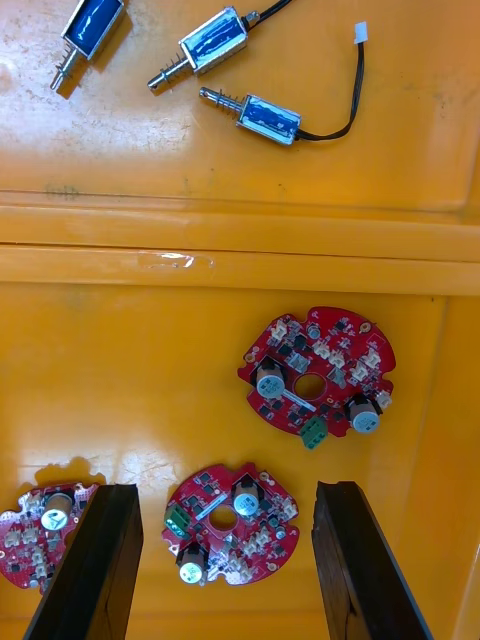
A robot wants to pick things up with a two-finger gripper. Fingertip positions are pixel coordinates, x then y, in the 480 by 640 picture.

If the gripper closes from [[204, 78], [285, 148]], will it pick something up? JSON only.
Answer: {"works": false, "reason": "blocked"}

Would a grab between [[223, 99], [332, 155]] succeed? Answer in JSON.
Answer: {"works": false, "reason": "slips"}

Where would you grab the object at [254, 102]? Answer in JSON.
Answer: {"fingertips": [[262, 163], [282, 84]]}

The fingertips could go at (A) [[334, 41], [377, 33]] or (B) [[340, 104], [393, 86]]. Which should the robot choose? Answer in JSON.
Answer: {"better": "A", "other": "misses"}

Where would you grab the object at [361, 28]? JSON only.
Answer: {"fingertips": [[331, 53], [382, 41]]}

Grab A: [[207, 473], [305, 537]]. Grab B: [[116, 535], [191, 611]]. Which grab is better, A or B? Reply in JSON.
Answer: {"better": "A", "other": "misses"}

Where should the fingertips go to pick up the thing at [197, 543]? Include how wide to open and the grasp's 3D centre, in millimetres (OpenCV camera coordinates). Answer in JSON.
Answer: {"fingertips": [[231, 471], [296, 556]], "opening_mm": 89, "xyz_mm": [24, 142, 270]}

